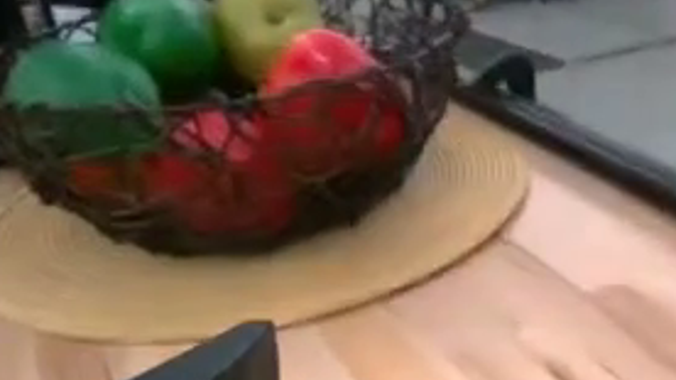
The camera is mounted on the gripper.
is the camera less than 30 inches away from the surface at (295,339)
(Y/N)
Y.
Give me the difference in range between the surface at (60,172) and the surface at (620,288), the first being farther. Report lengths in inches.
2.5
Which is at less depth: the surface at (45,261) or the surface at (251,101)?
surface at (251,101)
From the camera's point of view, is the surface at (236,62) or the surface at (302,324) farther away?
surface at (236,62)
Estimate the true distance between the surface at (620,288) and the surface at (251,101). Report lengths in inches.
8.0
